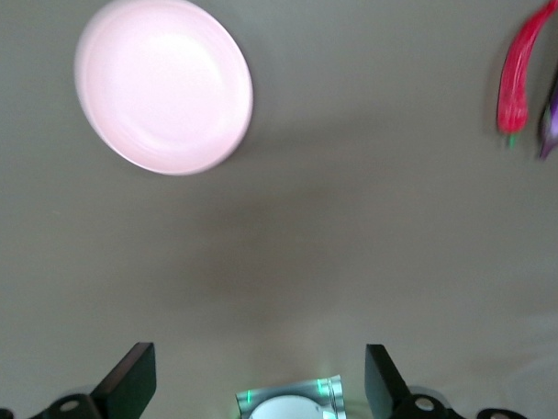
Camera distance of pixel column 436, row 289, in cm?
around 57.3 centimeters
Estimate depth: pixel column 348, row 229. Use cm.
around 52.4 centimeters
Distance of pixel column 506, row 241 from the lens, in cm?
around 54.6 centimeters
camera to pixel column 544, row 350 distance pls
Use cm.
around 63.8 centimeters
What depth does the camera see pixel column 103, row 336 at, in cm?
around 57.4 centimeters
